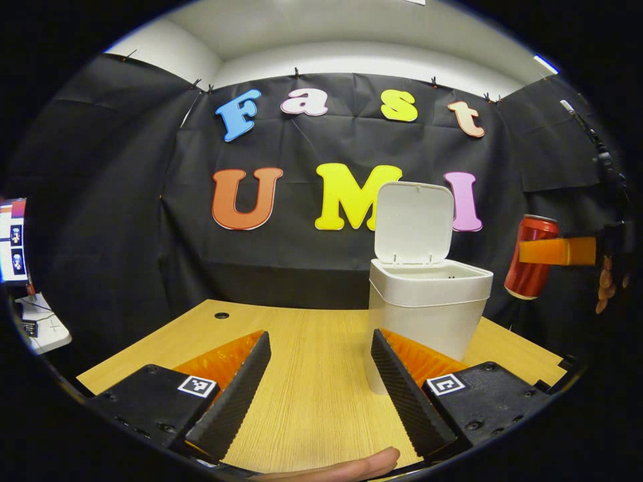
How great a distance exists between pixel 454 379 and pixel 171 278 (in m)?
0.94

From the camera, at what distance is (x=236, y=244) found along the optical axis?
2.453 feet

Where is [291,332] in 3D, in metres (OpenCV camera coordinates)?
(-0.084, 0.291, 0.547)

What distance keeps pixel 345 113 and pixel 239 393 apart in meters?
1.02

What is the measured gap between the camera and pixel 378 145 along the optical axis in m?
0.79

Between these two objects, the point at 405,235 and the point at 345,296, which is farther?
the point at 345,296

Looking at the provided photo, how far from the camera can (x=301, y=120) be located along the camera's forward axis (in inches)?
30.30

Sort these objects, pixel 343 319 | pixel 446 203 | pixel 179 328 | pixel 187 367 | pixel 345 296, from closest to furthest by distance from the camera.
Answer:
1. pixel 187 367
2. pixel 446 203
3. pixel 179 328
4. pixel 343 319
5. pixel 345 296

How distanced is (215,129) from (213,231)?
53.0cm

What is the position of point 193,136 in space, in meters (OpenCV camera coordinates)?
(-0.584, -0.543, 0.740)

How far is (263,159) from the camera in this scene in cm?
76.6

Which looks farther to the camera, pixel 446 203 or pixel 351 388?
pixel 446 203

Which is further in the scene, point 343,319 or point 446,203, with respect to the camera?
point 343,319

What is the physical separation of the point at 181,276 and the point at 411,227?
2.775 feet

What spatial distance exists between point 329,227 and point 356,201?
0.15 meters

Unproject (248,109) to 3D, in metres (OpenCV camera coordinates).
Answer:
(-0.332, -0.683, 0.763)

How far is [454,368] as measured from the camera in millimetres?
77

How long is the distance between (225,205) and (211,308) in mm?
437

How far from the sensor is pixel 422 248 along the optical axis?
418 mm

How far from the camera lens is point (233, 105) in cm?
75.8

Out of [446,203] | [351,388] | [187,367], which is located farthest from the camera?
[446,203]

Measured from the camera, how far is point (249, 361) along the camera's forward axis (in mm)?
98

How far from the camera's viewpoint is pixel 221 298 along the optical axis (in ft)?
2.46
